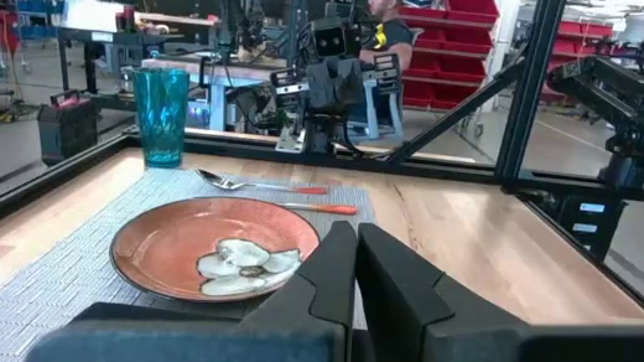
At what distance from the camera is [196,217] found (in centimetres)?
48.1

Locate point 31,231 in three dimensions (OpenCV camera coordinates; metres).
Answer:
(-0.319, 0.055, 0.436)

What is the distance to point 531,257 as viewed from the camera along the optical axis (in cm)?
52.0

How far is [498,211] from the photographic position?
2.165 feet

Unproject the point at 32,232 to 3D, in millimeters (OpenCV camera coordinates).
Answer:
(-318, 56, 437)

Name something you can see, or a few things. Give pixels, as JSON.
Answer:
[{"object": "seated person", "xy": [389, 5]}]

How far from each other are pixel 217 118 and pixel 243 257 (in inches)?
91.41

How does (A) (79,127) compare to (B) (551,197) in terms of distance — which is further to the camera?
(A) (79,127)

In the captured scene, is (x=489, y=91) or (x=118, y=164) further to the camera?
(x=489, y=91)

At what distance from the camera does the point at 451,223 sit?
23.26 inches

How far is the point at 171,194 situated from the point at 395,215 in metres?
0.324

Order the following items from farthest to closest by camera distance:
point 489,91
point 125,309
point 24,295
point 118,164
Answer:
point 489,91 → point 118,164 → point 24,295 → point 125,309

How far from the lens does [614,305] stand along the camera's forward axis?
1.441ft

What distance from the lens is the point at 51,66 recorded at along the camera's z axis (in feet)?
13.311

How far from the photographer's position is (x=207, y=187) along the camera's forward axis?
59.9 cm

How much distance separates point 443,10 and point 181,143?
3684 mm

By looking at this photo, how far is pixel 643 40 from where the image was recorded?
3981 mm

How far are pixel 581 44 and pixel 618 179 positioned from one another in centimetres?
421.2
